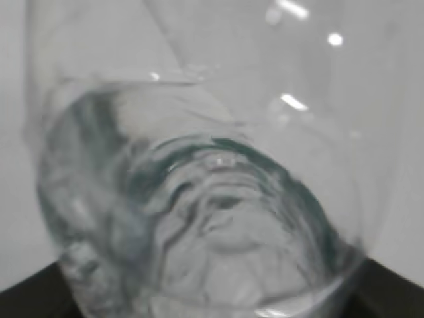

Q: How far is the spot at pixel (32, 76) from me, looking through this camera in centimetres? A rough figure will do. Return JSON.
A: {"estimate_cm": 31}
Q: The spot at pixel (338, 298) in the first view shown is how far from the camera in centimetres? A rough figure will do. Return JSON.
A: {"estimate_cm": 8}
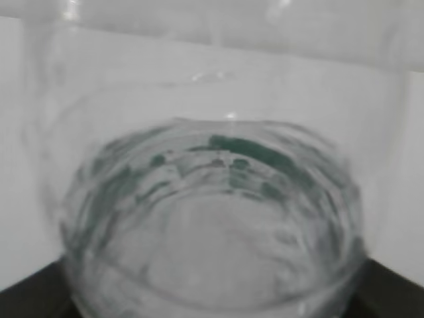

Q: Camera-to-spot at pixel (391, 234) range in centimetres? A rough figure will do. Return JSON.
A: {"estimate_cm": 21}
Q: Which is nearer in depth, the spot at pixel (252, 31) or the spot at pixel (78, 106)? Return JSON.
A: {"estimate": "spot at pixel (78, 106)"}
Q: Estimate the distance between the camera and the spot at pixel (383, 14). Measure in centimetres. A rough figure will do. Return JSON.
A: {"estimate_cm": 38}
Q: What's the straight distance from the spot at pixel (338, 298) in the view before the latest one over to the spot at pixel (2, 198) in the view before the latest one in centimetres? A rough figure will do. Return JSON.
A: {"estimate_cm": 23}
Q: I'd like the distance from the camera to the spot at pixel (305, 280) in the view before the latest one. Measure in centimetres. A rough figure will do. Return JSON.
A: {"estimate_cm": 10}
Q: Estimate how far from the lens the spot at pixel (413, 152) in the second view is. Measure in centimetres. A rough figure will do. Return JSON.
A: {"estimate_cm": 27}
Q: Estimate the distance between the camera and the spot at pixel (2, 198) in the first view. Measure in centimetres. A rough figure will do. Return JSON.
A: {"estimate_cm": 23}
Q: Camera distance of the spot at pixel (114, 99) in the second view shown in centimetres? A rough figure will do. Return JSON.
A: {"estimate_cm": 30}
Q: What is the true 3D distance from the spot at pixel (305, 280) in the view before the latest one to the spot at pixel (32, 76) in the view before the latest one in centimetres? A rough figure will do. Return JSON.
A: {"estimate_cm": 30}
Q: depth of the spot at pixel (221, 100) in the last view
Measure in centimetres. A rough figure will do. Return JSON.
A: {"estimate_cm": 31}
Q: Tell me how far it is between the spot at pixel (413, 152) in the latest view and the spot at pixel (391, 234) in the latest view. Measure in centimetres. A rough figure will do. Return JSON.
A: {"estimate_cm": 10}
